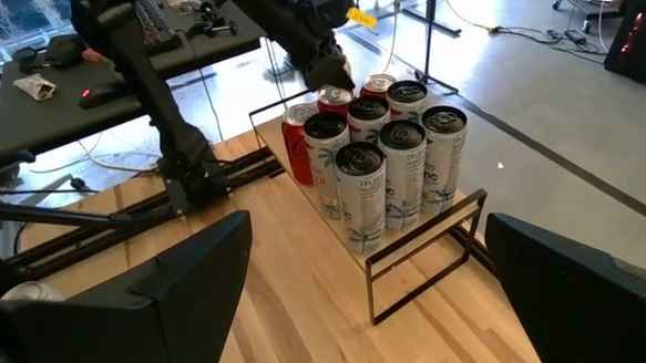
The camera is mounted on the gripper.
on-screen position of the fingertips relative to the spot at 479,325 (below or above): Above.
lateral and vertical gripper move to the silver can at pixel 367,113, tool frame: 2 cm to the right, 5 cm down.
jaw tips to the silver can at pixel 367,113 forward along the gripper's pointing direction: 36 cm.
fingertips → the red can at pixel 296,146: 44 cm.
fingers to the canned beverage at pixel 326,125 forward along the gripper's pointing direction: 34 cm.
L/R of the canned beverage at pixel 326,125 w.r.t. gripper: Left.
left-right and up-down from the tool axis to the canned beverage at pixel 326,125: 3 cm to the left, 6 cm down.
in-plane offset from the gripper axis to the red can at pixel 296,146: 8 cm to the left, 11 cm down.
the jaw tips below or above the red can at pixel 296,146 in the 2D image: Below.
